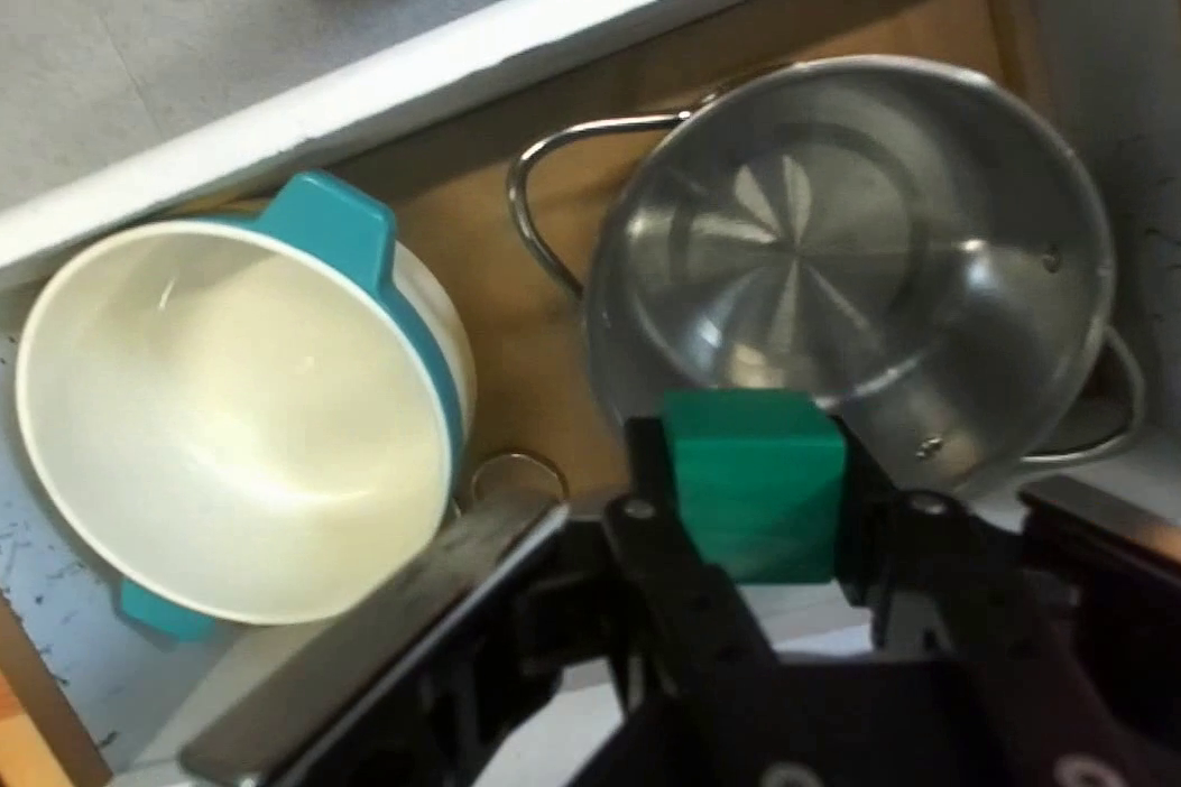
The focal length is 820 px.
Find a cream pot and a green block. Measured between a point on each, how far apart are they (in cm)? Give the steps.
Cream pot: at (229, 428), depth ≈ 29.7 cm
Green block: at (762, 497), depth ≈ 14.3 cm
Difference across the image ≈ 16.4 cm
Depth difference = 29.7 − 14.3 = 15.4 cm
Distance = √(difference across the image² + depth difference²) = √(16.4² + 15.4²) = 22.5 cm
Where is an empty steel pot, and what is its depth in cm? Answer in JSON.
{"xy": [833, 237], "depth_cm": 23.3}
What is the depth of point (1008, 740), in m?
0.074
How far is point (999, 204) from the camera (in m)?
0.208
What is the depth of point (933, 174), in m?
0.215
